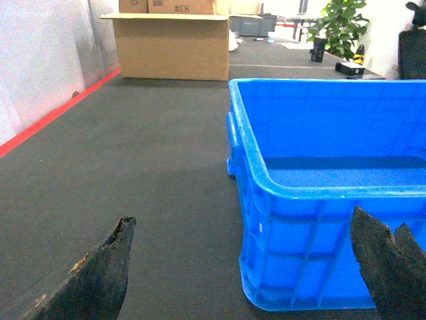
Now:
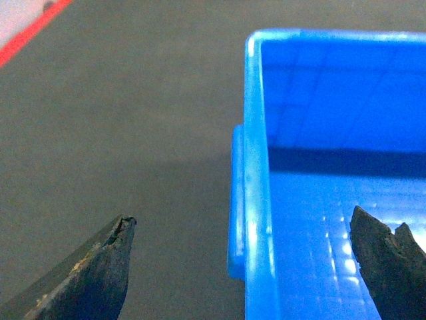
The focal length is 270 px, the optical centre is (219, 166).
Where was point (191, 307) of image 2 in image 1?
[205, 239]
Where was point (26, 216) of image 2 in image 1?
[77, 201]
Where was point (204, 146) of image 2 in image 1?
[202, 161]
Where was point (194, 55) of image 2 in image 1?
[188, 117]
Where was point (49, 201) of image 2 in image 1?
[93, 192]
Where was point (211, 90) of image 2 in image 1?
[203, 134]
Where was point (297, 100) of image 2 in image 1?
[261, 118]
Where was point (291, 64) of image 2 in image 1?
[255, 95]
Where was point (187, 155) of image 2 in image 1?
[191, 166]
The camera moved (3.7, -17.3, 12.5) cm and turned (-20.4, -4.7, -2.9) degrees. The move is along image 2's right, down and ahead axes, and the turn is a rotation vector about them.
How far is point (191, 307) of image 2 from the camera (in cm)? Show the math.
Same point in image 1: (205, 239)
Lens distortion: small
Without the rotation = (205, 239) rotated by (20.4, 4.7, 2.9) degrees = (226, 141)
Parallax in y = 141 - 307 = -166 px
Pixels from centre = 141 - 166 = -25 px
Depth = (focal length * move down - pixels from centre * move ahead) / parallax = (270 * (-17.3) - (-25) * 12.5) / (-166) = (-4671 - (-312.5)) / (-166) = -4358.5 / (-166) = 26.3 cm
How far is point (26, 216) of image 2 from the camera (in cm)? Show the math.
Same point in image 1: (77, 201)
Lens distortion: small
Without the rotation = (77, 201) rotated by (20.4, 4.7, 2.9) degrees = (102, 97)
Parallax in y = 97 - 216 = -119 px
Pixels from centre = 97 - 166 = -69 px
Depth = (focal length * move down - pixels from centre * move ahead) / parallax = (270 * (-17.3) - (-69) * 12.5) / (-119) = (-4671 - (-862.5)) / (-119) = -3808.5 / (-119) = 32.0 cm
